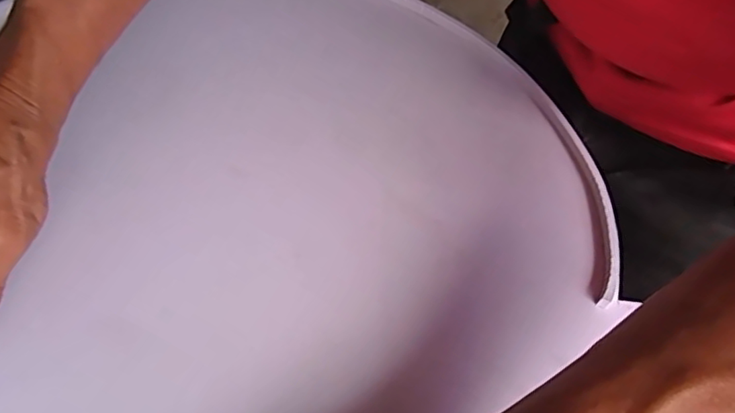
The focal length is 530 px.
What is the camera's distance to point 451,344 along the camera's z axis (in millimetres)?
317

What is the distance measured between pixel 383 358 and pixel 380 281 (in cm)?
5.4

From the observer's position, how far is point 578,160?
42.9 cm

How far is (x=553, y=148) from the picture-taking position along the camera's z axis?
439mm

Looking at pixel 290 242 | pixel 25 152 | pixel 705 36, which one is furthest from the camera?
pixel 290 242

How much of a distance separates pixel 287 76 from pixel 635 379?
368 mm

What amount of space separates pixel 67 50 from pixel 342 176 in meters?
0.20

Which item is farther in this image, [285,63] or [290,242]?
[285,63]

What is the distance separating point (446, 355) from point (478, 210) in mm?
124

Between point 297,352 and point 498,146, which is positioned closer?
point 297,352

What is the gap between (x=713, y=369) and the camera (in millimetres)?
205

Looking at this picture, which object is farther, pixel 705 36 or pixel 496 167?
pixel 496 167

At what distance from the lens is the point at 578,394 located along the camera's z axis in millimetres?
224

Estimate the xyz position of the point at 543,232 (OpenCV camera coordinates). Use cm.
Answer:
(12.7, 1.9, 39.1)

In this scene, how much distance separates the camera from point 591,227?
1.279 feet

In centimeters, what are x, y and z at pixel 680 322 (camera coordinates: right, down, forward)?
(12.8, 4.8, 22.2)

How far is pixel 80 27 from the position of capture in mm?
271

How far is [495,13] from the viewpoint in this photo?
220.9 cm

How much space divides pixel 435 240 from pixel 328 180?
3.65 inches

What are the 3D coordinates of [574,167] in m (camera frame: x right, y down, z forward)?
(0.161, -0.030, 0.425)

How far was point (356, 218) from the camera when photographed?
0.37m

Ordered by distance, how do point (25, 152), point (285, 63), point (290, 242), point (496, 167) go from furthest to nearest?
1. point (285, 63)
2. point (496, 167)
3. point (290, 242)
4. point (25, 152)

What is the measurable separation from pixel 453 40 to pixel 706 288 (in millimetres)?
329
